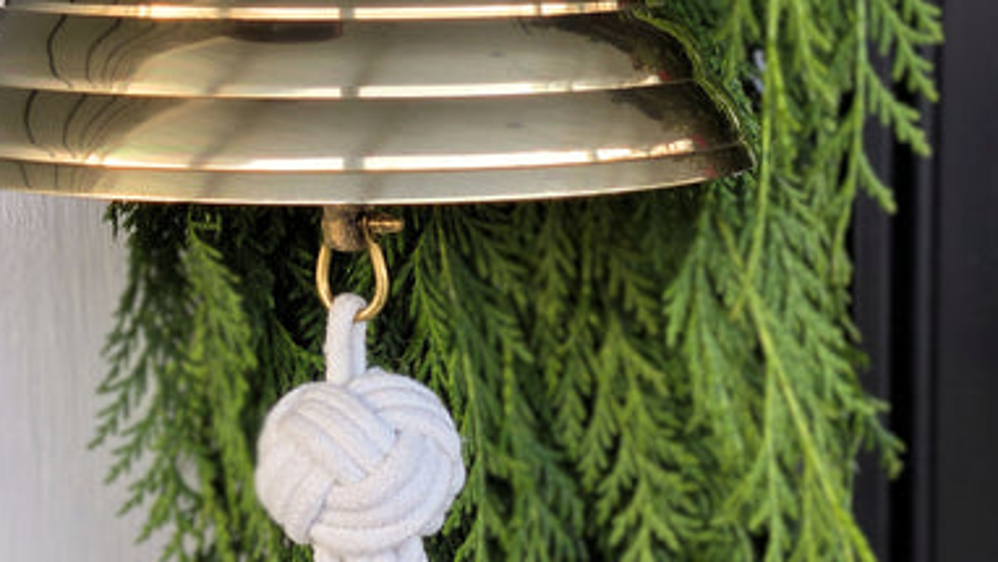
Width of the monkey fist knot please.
0.042 metres
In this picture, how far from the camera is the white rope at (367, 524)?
0.606 metres
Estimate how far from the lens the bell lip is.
0.582 metres
